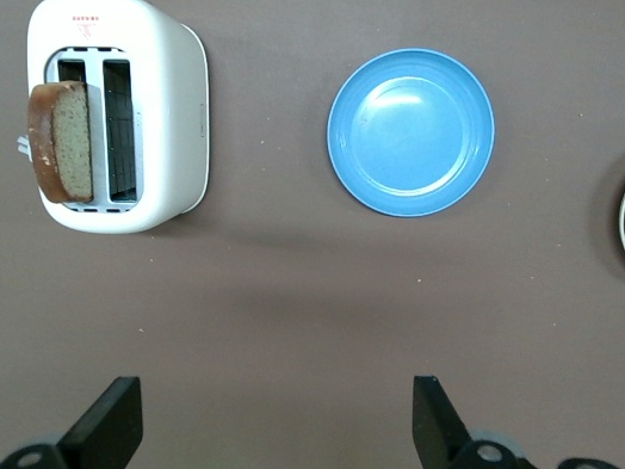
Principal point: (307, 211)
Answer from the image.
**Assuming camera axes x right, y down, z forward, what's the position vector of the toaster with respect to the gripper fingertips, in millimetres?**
[-140, -197, 246]

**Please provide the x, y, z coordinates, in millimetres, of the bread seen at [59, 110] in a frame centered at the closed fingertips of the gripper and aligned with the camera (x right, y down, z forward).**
[-193, -145, 210]

